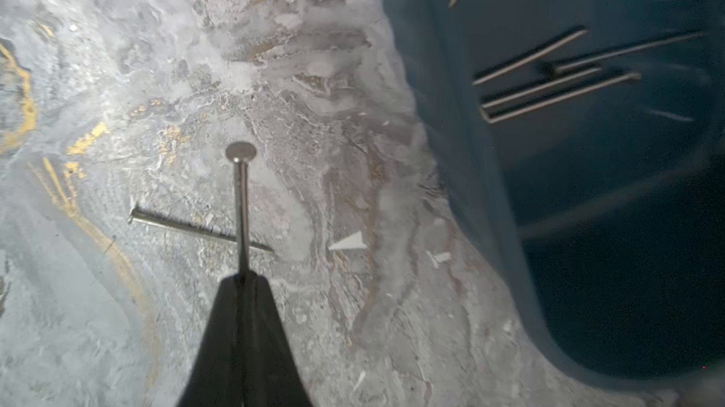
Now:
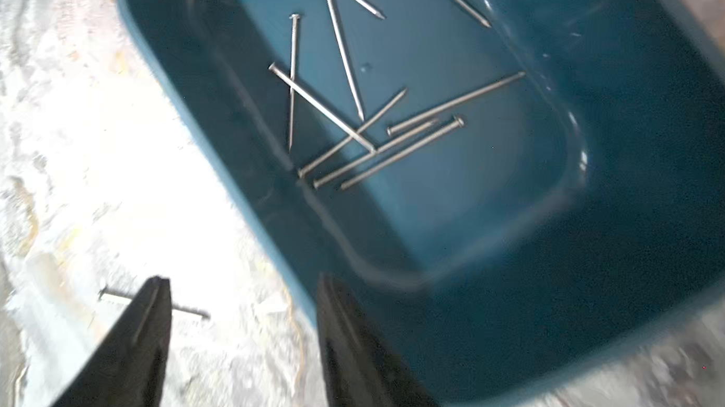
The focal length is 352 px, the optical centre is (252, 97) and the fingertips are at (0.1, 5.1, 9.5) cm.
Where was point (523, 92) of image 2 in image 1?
[693, 52]
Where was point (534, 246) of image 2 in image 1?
[665, 208]
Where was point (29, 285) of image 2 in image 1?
[14, 195]
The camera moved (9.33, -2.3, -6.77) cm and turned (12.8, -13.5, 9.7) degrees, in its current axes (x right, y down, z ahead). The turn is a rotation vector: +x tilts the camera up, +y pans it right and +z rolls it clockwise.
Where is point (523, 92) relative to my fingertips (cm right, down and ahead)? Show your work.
Same point in image 1: (693, 52)
Lens distortion: small
Without the rotation = (693, 52) rotated by (-12.8, 13.5, -9.7) degrees = (959, 16)
Disparity in x = 959 - 523 = 436 px
Pixels from centre = 959 - 252 = 707 px
Depth = (focal length × move right - pixels from centre × move ahead) / disparity = (352 × 9.33 - 707 × (-6.77)) / 436 = (3284.16 - (-4786.39)) / 436 = 8070.55 / 436 = 18.5 cm
Right of the camera = (x - centre x) × depth / focal length = (523 - 252) × 18.5 / 352 = 14.2 cm
Down from the camera = (y - centre y) × depth / focal length = (92 - 97) × 18.5 / 352 = -0.3 cm
Offset = (right, down, depth) - fingertips = (14.2, -0.3, 18.5) - (0.1, 5.1, 9.5) = (14.1, -5.4, 9.0) cm
Would closing now pinch that exact spot? no
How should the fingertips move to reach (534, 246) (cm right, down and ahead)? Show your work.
Same point in image 1: (665, 208)
Lens distortion: small
Without the rotation = (665, 208) rotated by (-12.8, 13.5, -9.7) degrees = (1051, 253)
Disparity in x = 1051 - 534 = 517 px
Pixels from centre = 1051 - 252 = 799 px
Depth = (focal length × move right - pixels from centre × move ahead) / disparity = (352 × 9.33 - 799 × (-6.77)) / 517 = (3284.16 - (-5409.23)) / 517 = 8693.39 / 517 = 16.8 cm
Right of the camera ≈ 13.5 cm
Down from the camera ≈ 6.7 cm
Offset = (right, down, depth) - fingertips = (13.5, 6.7, 16.8) - (0.1, 5.1, 9.5) = (13.4, 1.6, 7.3) cm
Would closing now pinch that exact spot? no
